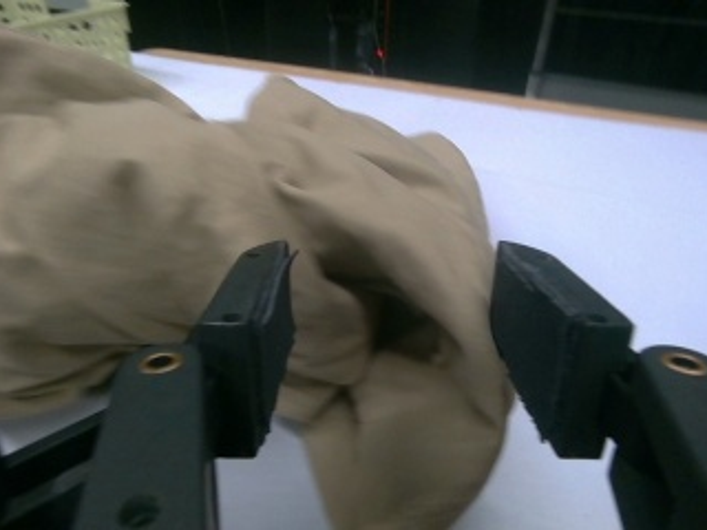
Operator: whats closer to the camera the spot at pixel 153,62 or the spot at pixel 241,436
Reply in plain English.
Robot: Weighing the spot at pixel 153,62 against the spot at pixel 241,436 for camera distance, the nearer is the spot at pixel 241,436.
Operator: whats closer to the camera the spot at pixel 235,85 or the spot at pixel 579,411
Reply in plain English.
Robot: Weighing the spot at pixel 235,85 against the spot at pixel 579,411 for camera distance, the nearer is the spot at pixel 579,411.
Operator: whats closer to the camera the spot at pixel 597,380 or the spot at pixel 511,166
Reply in plain English.
Robot: Weighing the spot at pixel 597,380 against the spot at pixel 511,166 for camera distance, the nearer is the spot at pixel 597,380.
Operator: what depth is the spot at pixel 540,310 at
Answer in cm. Reply in plain English.
Robot: The distance from the camera to the spot at pixel 540,310 is 8.1 cm.
Operator: How far are the spot at pixel 153,62 and the spot at pixel 579,411 from each other? Answer in cm. Reply in plain English.
Robot: The vector from the spot at pixel 153,62 to the spot at pixel 579,411 has a length of 66.6 cm.
